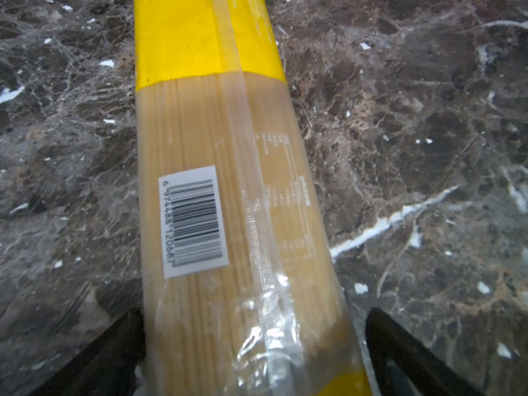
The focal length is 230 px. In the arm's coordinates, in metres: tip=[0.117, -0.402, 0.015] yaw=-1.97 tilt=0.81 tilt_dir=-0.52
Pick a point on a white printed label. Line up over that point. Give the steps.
White printed label: at (192, 233)
Where the gripper would land: (250, 322)
Offset right in the picture ≈ -0.024 m
Offset up in the picture ≈ 0.032 m
Picture right, in the arm's axes = (cos(yaw), sin(yaw)) = (cos(-1.97), sin(-1.97)) = (-0.389, -0.921)
Picture up, in the arm's axes = (-sin(yaw), cos(yaw)) = (0.921, -0.389)
Move = offset right × picture right + offset up × picture up = -0.024 × (-0.389, -0.921) + 0.032 × (0.921, -0.389) = (0.039, 0.010) m
Goal = tip + move = (0.117, -0.402) + (0.039, 0.010) = (0.156, -0.392) m
Length of the move = √(0.039² + 0.010²) = 0.040 m
Already lined up (within 0.02 m)? 0.040 ≥ 0.02, so no
